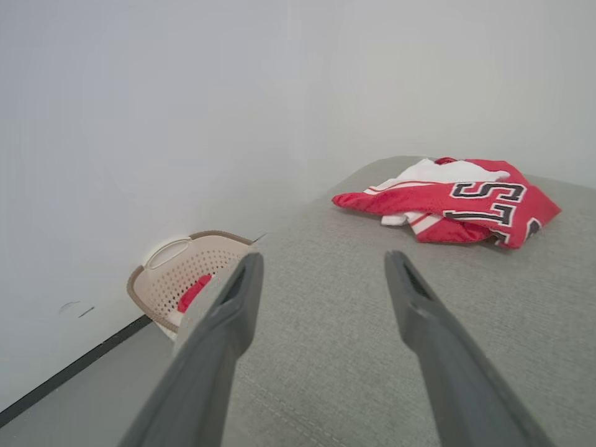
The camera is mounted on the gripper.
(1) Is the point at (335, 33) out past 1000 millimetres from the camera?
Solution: no
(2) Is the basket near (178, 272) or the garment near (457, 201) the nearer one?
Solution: the garment
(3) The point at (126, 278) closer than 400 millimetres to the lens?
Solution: no
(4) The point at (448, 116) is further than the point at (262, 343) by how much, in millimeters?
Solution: 343 millimetres
